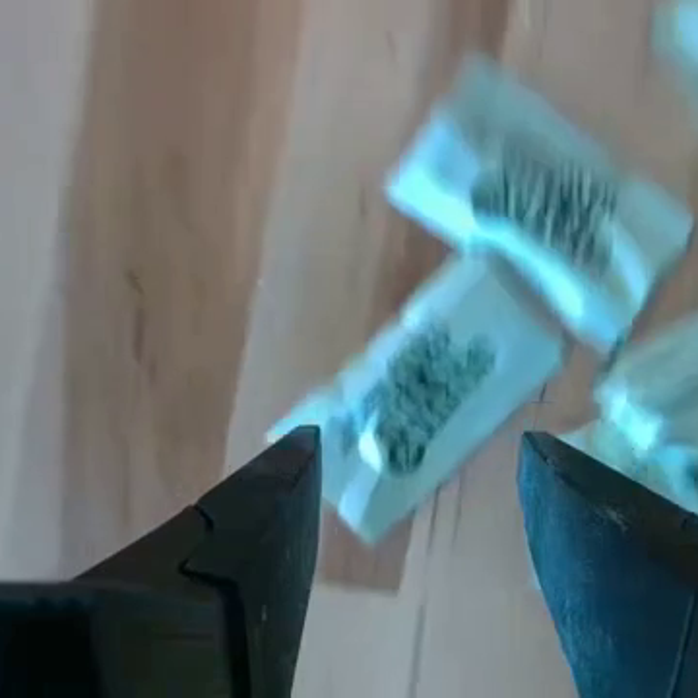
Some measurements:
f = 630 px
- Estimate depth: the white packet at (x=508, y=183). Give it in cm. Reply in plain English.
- The white packet at (x=508, y=183) is at a depth of 13.8 cm.
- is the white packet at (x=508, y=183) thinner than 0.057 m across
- yep
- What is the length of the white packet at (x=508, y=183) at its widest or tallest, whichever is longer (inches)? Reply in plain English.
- The estimate for the length of the white packet at (x=508, y=183) is 2.5 in.
